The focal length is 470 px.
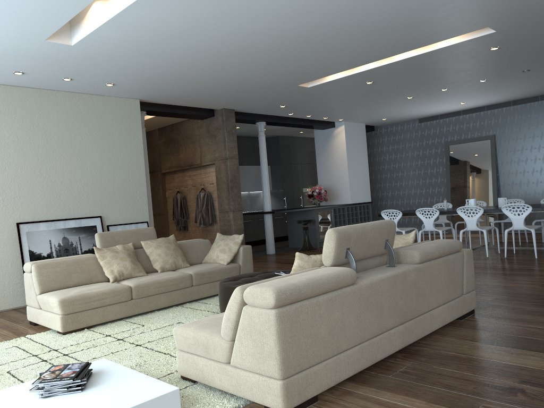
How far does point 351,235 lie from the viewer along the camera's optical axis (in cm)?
323

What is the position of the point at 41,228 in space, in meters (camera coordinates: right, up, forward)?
(-3.19, -0.33, 6.52)

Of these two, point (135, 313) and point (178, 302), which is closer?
point (135, 313)

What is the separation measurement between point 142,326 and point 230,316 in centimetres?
229

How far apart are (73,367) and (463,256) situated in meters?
3.20

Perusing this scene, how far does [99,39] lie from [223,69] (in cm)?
188

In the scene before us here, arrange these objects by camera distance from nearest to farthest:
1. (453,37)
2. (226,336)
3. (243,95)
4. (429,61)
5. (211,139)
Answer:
(226,336), (453,37), (429,61), (243,95), (211,139)

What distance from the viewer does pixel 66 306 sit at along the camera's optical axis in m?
4.58

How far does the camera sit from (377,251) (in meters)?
3.52

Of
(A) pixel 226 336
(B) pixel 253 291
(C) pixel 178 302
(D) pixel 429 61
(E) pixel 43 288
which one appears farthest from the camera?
(D) pixel 429 61

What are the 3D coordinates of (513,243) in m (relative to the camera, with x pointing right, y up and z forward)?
(3.92, -0.64, 7.63)

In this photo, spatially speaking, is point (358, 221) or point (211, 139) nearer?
point (211, 139)

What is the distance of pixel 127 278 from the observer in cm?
543

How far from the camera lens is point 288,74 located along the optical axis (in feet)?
22.7

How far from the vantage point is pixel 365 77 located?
7.46 m

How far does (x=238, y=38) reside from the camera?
526cm

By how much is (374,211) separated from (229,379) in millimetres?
11125

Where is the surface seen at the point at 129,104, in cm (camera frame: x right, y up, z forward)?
(-230, 161, 761)

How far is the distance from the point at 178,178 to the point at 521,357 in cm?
833

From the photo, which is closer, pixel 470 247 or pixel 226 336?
pixel 226 336

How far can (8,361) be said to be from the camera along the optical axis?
384 cm

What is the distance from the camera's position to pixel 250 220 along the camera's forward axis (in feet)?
40.7

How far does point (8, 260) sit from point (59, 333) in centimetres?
218
